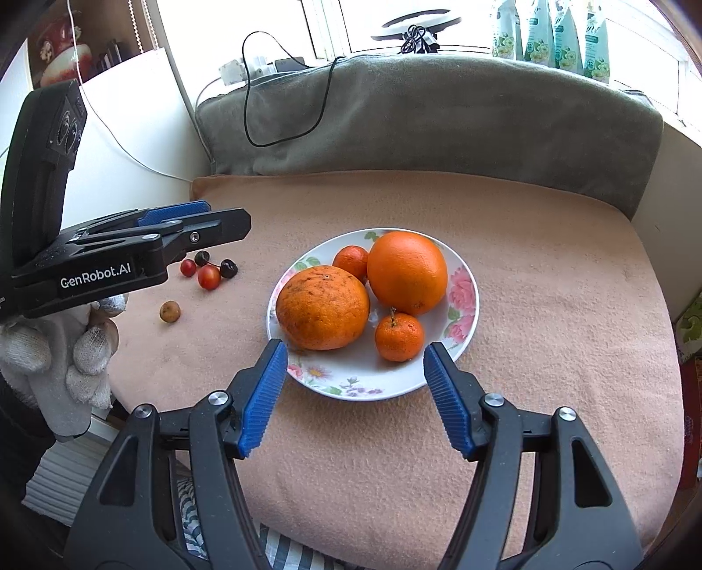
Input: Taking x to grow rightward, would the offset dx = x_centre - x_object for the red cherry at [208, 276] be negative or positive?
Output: positive
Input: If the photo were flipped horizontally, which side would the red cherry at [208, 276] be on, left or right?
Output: right
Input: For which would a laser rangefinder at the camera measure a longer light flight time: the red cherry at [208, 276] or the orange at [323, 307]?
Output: the red cherry
